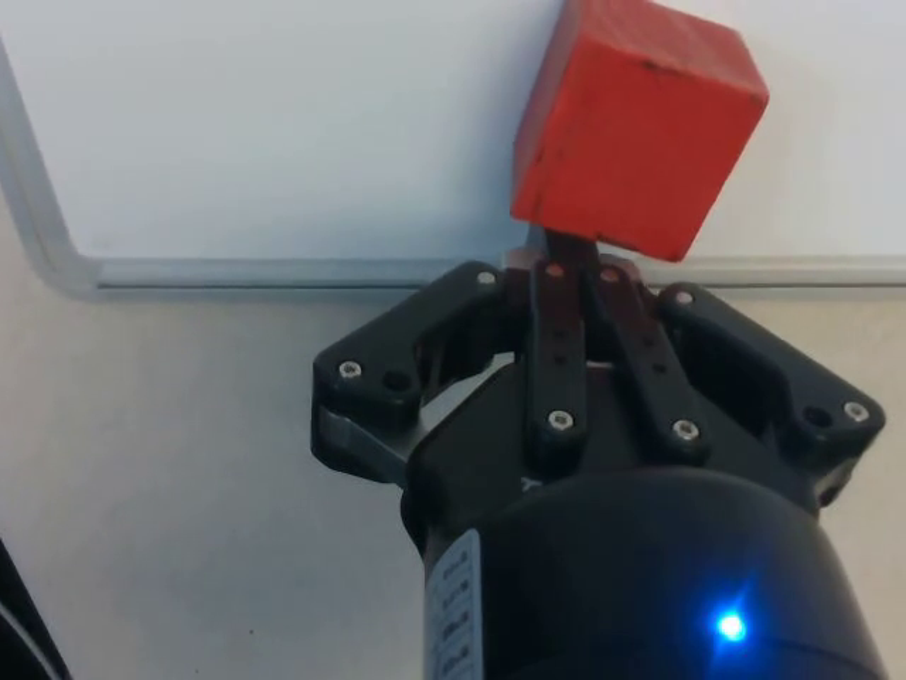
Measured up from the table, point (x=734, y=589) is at 7.5 inches.
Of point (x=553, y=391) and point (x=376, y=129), point (x=553, y=391) is higher.
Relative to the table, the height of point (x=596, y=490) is 6.9 inches.
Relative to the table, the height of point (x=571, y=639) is 7.9 inches.
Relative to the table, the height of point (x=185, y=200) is 0.0 inches.
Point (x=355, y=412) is 5.6 inches above the table.
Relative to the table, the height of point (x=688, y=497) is 7.0 inches.
